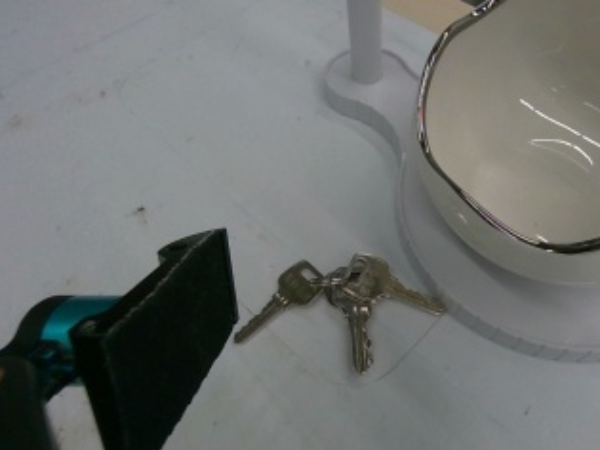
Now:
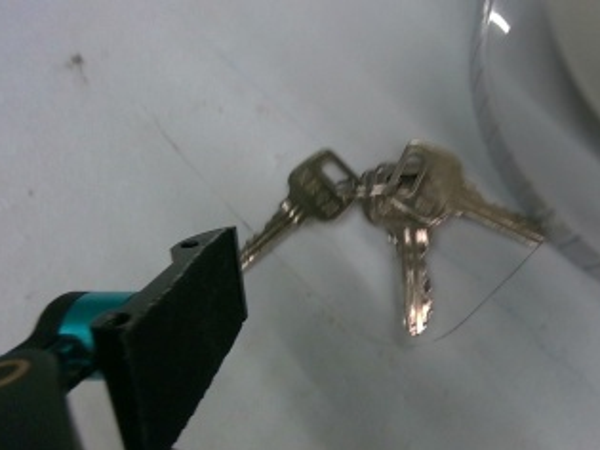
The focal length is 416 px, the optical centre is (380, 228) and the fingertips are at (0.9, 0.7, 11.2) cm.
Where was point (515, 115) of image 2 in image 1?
[419, 235]
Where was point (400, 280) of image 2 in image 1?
[350, 340]
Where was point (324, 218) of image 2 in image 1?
[302, 303]
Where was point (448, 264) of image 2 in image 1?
[383, 330]
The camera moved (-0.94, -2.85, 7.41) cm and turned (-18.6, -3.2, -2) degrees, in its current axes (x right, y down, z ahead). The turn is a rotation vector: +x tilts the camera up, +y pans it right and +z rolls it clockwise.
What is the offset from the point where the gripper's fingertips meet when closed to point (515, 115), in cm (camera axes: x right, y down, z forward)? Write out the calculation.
Match in image 1: (419, 235)
Lens distortion: small
With the camera's turn undone = (419, 235) rotated by (18.6, 3.2, 2) degrees = (447, 97)
Shift in x = 447 - 515 = -68 px
Pixels from centre = 447 - 380 = 67 px
Depth = (focal length * move right - pixels from centre * move ahead) / shift = (416 * (-0.94) - 67 * 7.41) / (-68) = (-391.04 - 496.47) / (-68) = -887.51 / (-68) = 13.1 cm
Right of the camera = (x - centre x) * depth / focal length = (515 - 380) * 13.1 / 416 = 4.3 cm
Down from the camera = (y - centre y) * depth / focal length = (115 - 228) * 13.1 / 416 = -3.6 cm
Offset = (right, down, depth) - fingertips = (4.3, -3.6, 13.1) - (0.9, 0.7, 11.2) = (3.4, -4.3, 1.9) cm
Would the fingertips close on that exact spot? no
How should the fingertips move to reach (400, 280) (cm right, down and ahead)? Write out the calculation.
Match in image 1: (350, 340)
Lens distortion: small
With the camera's turn undone = (350, 340) rotated by (18.6, 3.2, 2) degrees = (373, 202)
Shift in y = 202 - 280 = -78 px
Pixels from centre = 202 - 228 = -26 px
Depth = (focal length * move down - pixels from centre * move ahead) / shift = (416 * (-2.85) - (-26) * 7.41) / (-78) = (-1185.6 - (-192.66)) / (-78) = -992.94 / (-78) = 12.7 cm
Right of the camera = (x - centre x) * depth / focal length = (400 - 380) * 12.7 / 416 = 0.6 cm
Down from the camera = (y - centre y) * depth / focal length = (280 - 228) * 12.7 / 416 = 1.6 cm
Offset = (right, down, depth) - fingertips = (0.6, 1.6, 12.7) - (0.9, 0.7, 11.2) = (-0.3, 0.9, 1.5) cm
Would the fingertips close on that exact spot? maybe
